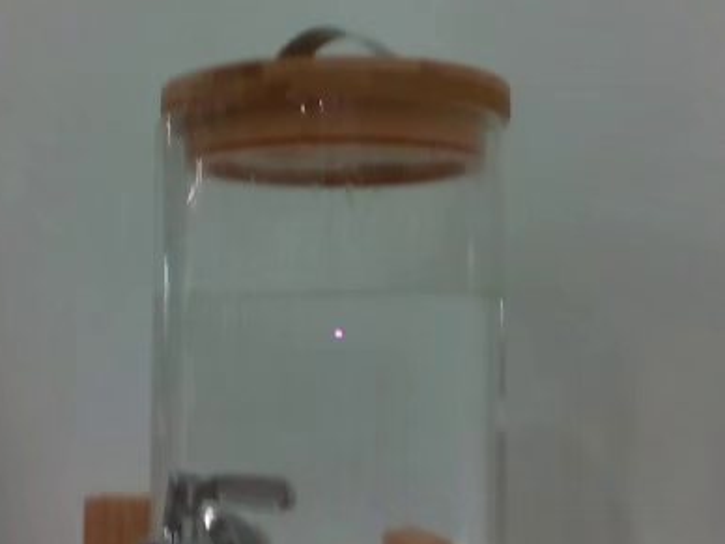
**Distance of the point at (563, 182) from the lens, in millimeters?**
About 617 mm from the camera.

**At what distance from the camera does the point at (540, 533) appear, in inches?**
24.7 in, roughly.

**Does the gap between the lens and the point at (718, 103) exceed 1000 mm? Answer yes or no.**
no

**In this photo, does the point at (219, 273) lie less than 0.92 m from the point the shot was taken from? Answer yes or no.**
yes

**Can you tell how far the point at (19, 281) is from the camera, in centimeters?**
Around 100.1 cm.

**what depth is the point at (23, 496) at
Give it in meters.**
Depth: 0.992 m.

